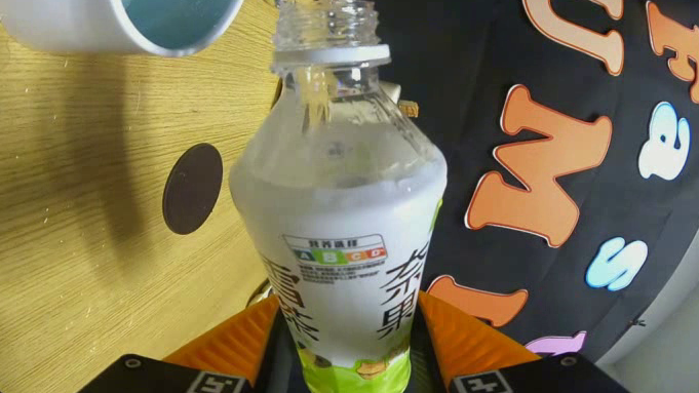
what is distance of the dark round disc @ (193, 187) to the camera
33.8 cm.
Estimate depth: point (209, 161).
35.6 cm.
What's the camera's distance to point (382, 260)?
8.5 cm.
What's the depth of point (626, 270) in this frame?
72.6 cm.
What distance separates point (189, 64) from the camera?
25.3 cm.
